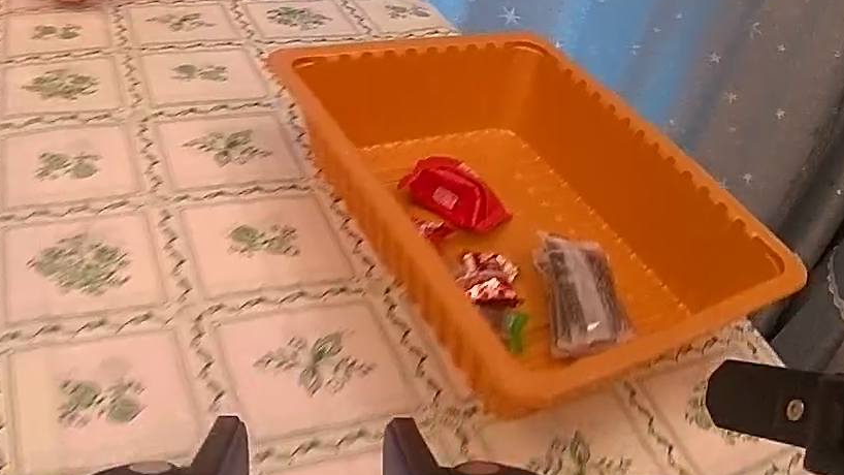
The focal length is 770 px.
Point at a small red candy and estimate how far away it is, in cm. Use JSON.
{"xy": [440, 184], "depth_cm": 44.8}
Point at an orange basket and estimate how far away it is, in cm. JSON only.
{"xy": [572, 160], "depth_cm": 49.9}
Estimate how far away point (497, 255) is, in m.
0.419
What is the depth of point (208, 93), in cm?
52.3
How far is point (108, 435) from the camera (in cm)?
31.7
